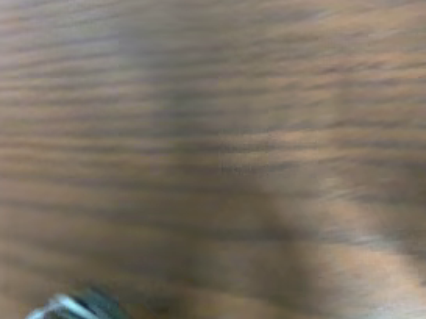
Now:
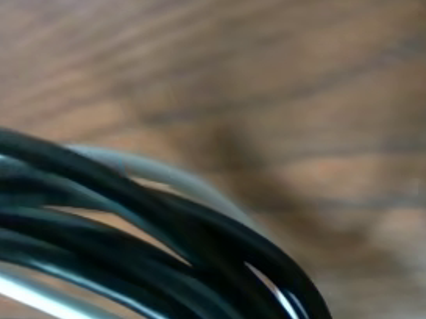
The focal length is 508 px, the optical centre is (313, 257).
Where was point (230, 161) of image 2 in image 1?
[154, 269]
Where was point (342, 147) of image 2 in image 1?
[242, 289]
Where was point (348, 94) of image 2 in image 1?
[257, 252]
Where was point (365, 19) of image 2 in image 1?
[282, 204]
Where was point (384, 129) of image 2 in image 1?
[276, 286]
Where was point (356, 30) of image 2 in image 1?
[274, 209]
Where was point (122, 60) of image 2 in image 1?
[91, 159]
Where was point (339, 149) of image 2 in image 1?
[239, 289]
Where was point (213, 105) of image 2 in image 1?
[153, 222]
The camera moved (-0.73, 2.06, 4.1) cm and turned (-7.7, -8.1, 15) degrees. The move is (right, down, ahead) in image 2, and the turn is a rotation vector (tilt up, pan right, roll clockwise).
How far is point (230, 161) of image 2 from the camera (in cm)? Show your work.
In image 1: (154, 269)
Lens distortion: small
Corrected for the turn = (154, 269) rotated by (7.7, 8.1, -15) degrees = (229, 232)
Disparity in y = 232 - 161 = 71 px
Pixels from centre = 232 - 257 = -25 px
Depth = (focal length * move down - pixels from centre * move ahead) / disparity = (508 * 2.06 - (-25) * 4.1) / 71 = (1046.48 - (-102.5)) / 71 = 1148.98 / 71 = 16.2 cm
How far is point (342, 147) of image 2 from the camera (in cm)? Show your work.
In image 1: (242, 289)
Lens distortion: small
Corrected for the turn = (242, 289) rotated by (7.7, 8.1, -15) degrees = (315, 229)
Disparity in y = 229 - 147 = 82 px
Pixels from centre = 229 - 257 = -28 px
Depth = (focal length * move down - pixels from centre * move ahead) / disparity = (508 * 2.06 - (-28) * 4.1) / 82 = (1046.48 - (-114.8)) / 82 = 1161.28 / 82 = 14.2 cm
